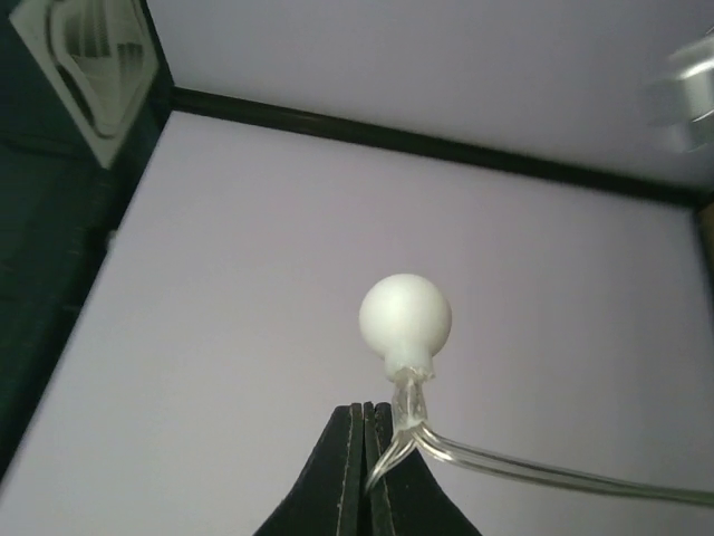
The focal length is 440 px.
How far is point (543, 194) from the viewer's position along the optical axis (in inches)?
30.82

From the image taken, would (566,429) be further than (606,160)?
No

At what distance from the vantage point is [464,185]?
76.8 cm

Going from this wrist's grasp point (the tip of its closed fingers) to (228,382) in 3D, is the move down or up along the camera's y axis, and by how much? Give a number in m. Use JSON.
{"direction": "down", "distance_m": 0.110}

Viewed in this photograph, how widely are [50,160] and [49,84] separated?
927mm

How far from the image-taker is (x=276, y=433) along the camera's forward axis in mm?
549

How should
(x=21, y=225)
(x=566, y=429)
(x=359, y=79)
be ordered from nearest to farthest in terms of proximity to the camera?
(x=566, y=429) < (x=359, y=79) < (x=21, y=225)

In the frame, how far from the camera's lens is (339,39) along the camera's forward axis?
64.0cm

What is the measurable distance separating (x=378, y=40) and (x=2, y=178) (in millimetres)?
3052

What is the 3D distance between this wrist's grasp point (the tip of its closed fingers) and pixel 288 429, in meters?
0.496

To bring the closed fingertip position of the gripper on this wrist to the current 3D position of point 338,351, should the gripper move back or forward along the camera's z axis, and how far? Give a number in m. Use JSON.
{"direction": "forward", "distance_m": 0.511}

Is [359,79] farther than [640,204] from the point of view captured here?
No

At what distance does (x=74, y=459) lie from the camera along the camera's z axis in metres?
0.509

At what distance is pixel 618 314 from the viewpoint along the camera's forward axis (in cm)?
69.2

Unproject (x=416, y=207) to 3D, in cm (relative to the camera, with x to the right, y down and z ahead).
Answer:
(9.2, -10.8, 73.5)

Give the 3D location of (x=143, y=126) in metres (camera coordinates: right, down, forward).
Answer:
(-1.390, -0.923, 2.761)

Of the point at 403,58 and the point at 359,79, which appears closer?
the point at 403,58

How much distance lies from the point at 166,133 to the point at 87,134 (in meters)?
1.987

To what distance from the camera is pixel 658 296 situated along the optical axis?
2.345 feet

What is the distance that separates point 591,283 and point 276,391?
527 mm

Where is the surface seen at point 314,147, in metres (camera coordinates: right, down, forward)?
(-0.083, -0.216, 0.763)

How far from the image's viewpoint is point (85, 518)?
19.10 inches

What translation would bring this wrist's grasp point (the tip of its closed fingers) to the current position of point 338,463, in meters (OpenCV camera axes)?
(-0.004, -0.006, -0.029)

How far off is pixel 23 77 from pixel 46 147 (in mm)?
752

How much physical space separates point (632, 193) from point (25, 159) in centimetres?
333.3

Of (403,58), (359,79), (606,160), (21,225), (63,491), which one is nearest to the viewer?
(63,491)

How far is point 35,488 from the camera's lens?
0.492 metres
